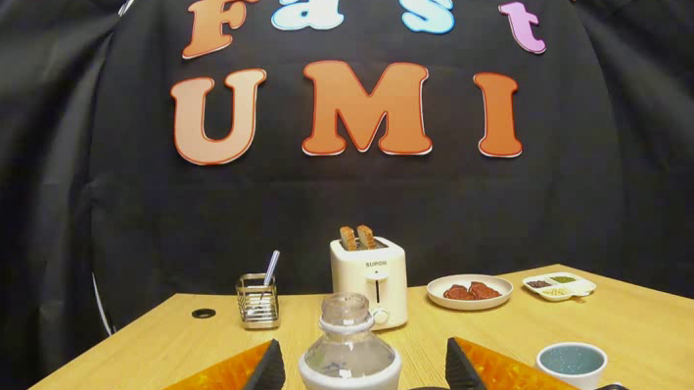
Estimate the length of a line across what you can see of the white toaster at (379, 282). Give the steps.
True size ≈ 12.7 cm
Opposite edges: (333, 286), (406, 281)
Apparent size = √((406 - 333)² + (286 - 281)²) = 73 px
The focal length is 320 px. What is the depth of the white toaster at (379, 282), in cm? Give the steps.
Depth = focal length · true size / apparent size = 320 · 12.7 / 73 = 55.7 cm
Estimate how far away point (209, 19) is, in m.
0.762
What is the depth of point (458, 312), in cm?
57.7
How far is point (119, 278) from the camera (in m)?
0.731
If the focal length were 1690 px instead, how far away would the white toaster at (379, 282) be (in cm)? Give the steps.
Depth = focal length · true size / apparent size = 1690 · 12.7 / 73 = 294.0 cm
